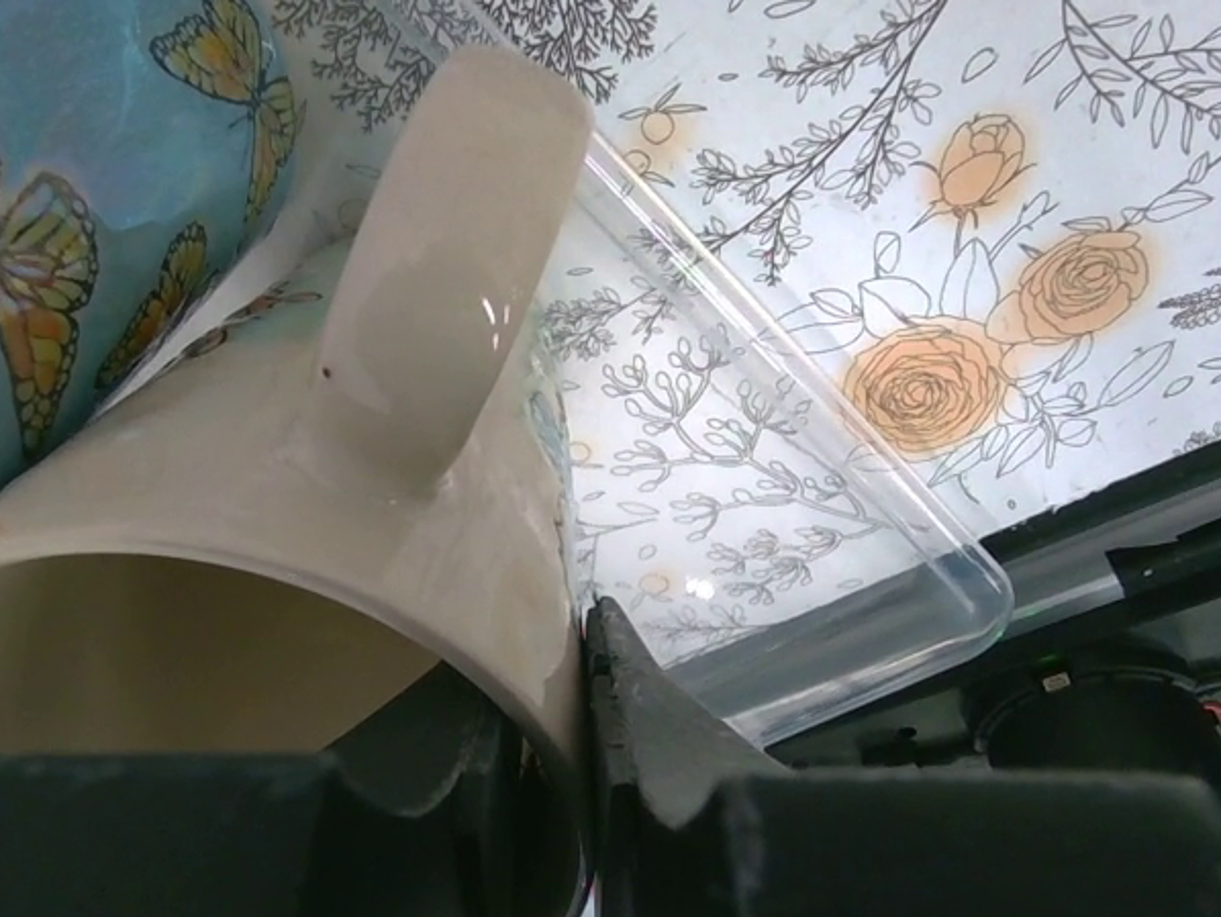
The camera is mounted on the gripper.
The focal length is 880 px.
Set the gripper width for the thick handle: how wide is it? I need it in cm. Answer: ~1.9 cm
Sanity check: how long is the thick handle really? I need it in cm. Answer: ~5.2 cm
I'd like the distance from the camera to the mug at pixel [288, 536]. I need it in cm. Answer: ~9.0 cm
Work out how far the thick handle is from the camera's viewpoint. I need it in cm. Answer: ~9.2 cm
Any idea how far the thick handle at pixel [474, 192] is from the mug at pixel [288, 536]? I need it in cm. Answer: ~4.1 cm
